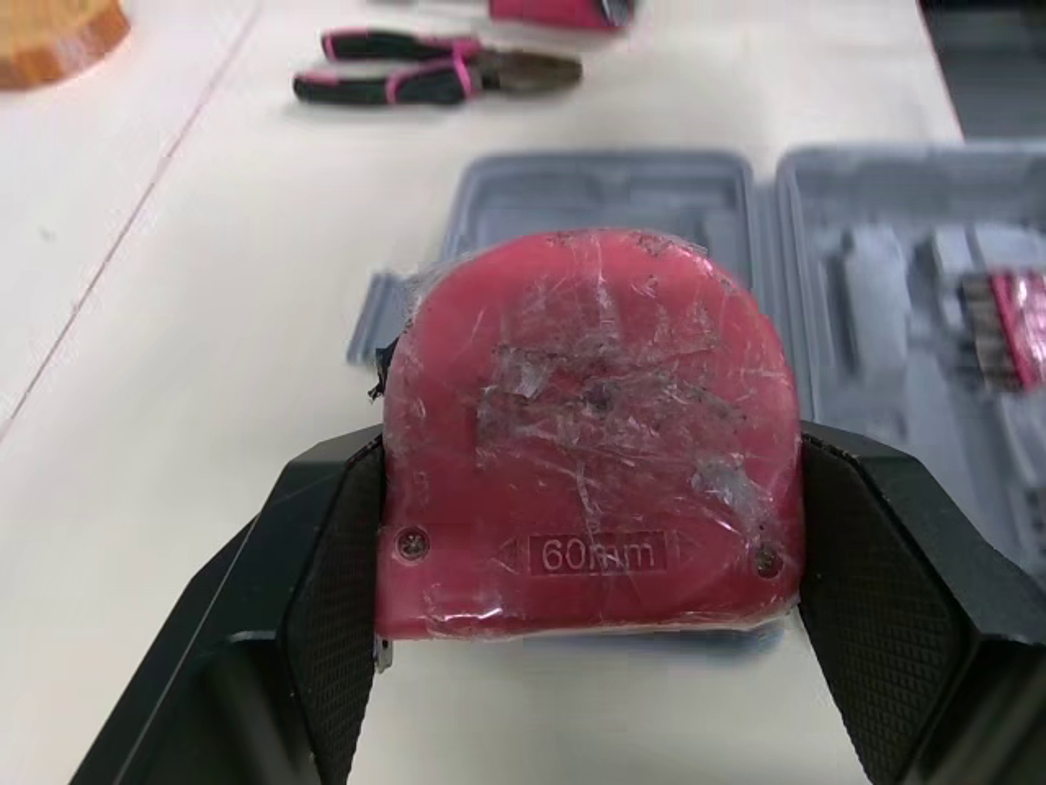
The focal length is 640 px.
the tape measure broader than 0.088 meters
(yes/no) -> No
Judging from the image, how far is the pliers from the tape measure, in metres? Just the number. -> 0.301
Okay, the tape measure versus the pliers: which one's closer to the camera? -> tape measure
